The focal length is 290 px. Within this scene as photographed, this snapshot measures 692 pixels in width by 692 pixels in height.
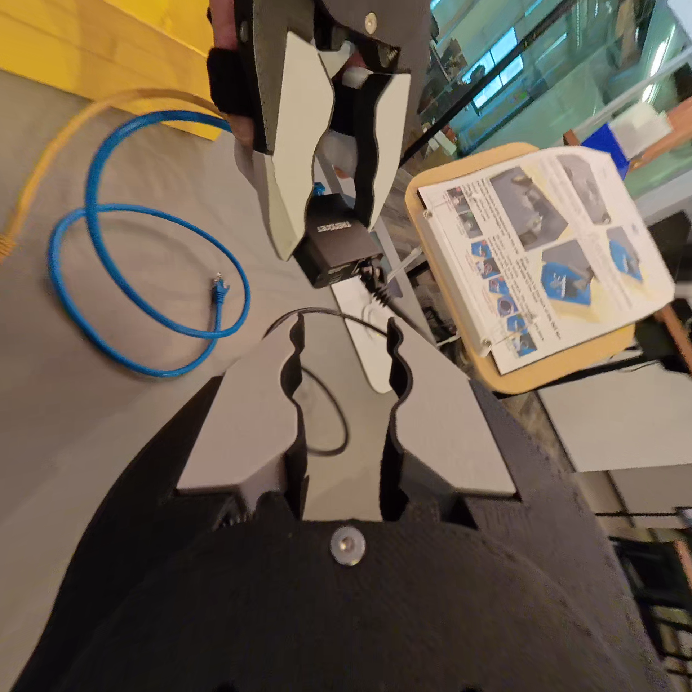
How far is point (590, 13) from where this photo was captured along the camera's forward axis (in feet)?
11.231

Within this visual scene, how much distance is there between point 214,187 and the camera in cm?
38.2

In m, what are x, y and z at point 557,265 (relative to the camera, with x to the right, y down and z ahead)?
(0.298, -0.113, 0.410)

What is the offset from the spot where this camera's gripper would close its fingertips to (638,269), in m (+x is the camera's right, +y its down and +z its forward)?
(0.441, -0.102, 0.286)

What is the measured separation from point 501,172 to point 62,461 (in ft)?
1.925

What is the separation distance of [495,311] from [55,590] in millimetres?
475

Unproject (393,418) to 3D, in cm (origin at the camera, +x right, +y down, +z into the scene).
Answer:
(1.3, 2.0, 7.9)

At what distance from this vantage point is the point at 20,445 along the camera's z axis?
18.4 cm

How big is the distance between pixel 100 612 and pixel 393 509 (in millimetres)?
378

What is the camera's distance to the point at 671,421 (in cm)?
332.0

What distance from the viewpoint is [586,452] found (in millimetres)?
3872

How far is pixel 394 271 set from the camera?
19.71 inches

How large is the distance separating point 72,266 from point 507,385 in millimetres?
476

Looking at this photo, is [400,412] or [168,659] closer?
[168,659]

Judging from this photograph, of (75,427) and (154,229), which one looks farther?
(154,229)

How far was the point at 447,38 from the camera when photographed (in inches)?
175.61

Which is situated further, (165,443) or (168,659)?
(165,443)

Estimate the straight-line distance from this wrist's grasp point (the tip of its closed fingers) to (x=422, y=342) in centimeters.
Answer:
5.2

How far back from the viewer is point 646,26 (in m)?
3.072

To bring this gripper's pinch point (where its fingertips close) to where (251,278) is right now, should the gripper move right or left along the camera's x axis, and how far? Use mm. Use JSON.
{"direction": "left", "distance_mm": 121}

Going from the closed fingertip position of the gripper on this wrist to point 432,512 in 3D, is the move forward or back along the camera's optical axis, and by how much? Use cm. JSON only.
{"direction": "back", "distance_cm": 9.5}

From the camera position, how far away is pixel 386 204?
109.04 inches

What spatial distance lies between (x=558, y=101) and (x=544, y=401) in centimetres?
411.1

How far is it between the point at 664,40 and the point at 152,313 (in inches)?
206.45

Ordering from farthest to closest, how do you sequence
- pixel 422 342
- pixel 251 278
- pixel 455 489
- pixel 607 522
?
pixel 607 522
pixel 251 278
pixel 422 342
pixel 455 489

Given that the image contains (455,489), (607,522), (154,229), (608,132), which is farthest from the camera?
(607,522)

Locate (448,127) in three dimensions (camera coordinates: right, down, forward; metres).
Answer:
(1.563, -3.316, 4.411)
